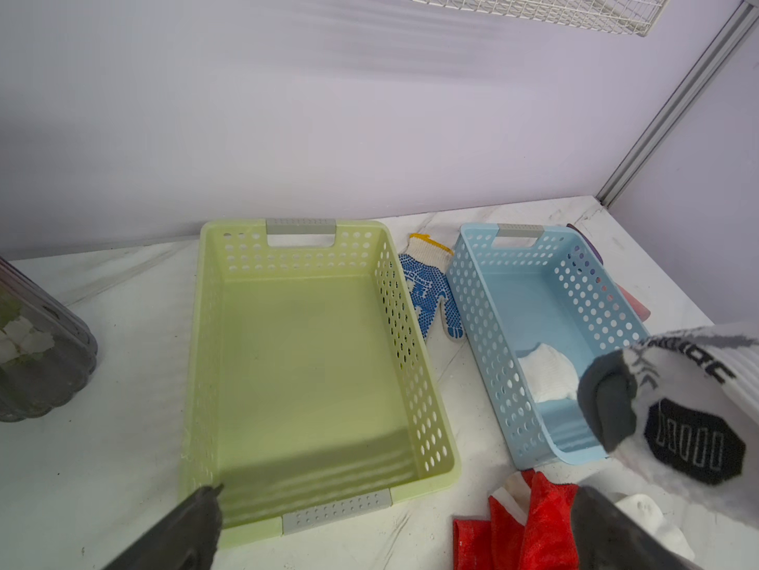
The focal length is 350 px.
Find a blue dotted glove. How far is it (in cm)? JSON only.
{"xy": [428, 287], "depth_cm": 50.5}
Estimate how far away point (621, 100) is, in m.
0.63
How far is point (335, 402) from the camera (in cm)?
37.9
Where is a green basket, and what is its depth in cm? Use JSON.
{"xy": [208, 347], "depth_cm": 33.1}
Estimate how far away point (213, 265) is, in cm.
38.7
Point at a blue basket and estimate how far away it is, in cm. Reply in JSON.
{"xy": [482, 304], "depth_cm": 42.8}
